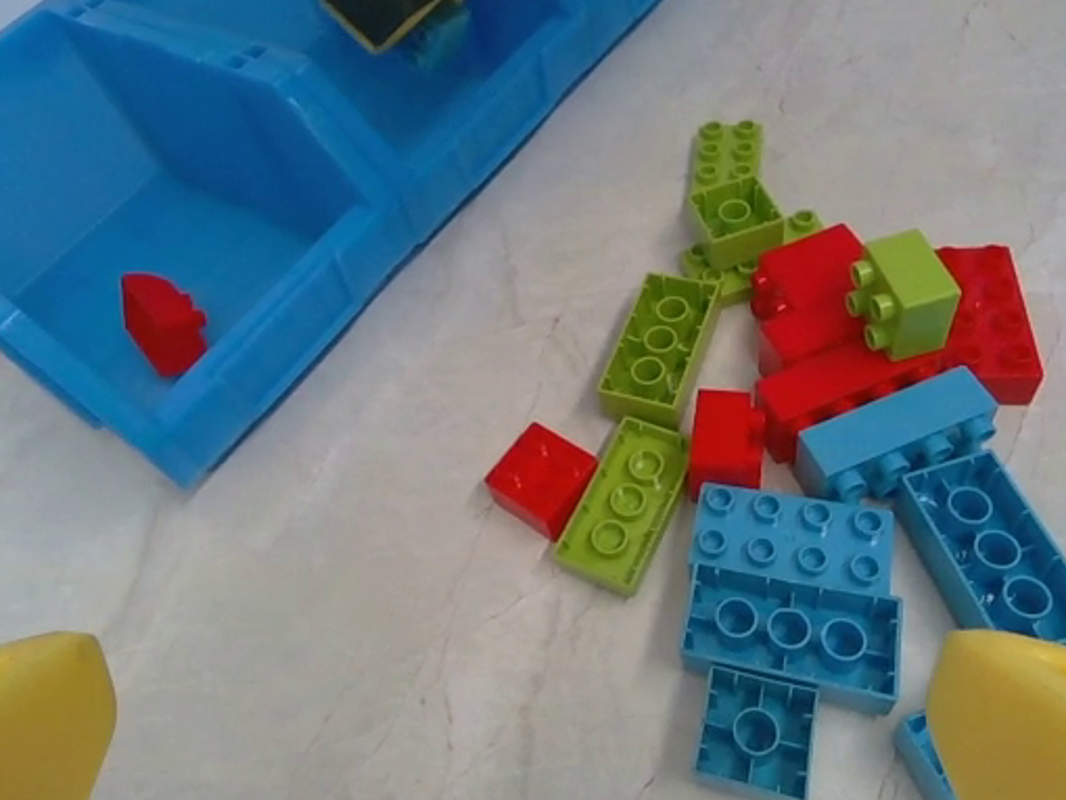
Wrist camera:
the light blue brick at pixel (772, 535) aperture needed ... 2.8 cm
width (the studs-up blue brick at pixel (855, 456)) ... 2.5 cm
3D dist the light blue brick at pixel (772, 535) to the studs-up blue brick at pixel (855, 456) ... 3.8 cm
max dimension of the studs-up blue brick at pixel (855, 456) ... 6.9 cm
